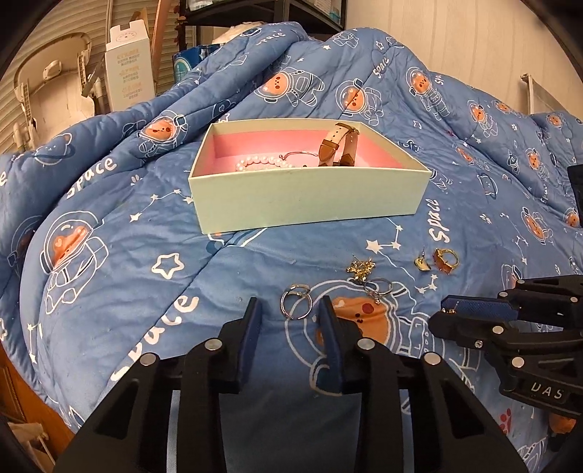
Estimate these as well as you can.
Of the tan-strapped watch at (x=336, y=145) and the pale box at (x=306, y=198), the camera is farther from the tan-strapped watch.
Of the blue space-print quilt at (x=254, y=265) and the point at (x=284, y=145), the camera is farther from the point at (x=284, y=145).
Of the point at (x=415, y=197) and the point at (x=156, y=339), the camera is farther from the point at (x=415, y=197).
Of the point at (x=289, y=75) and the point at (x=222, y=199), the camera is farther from the point at (x=289, y=75).
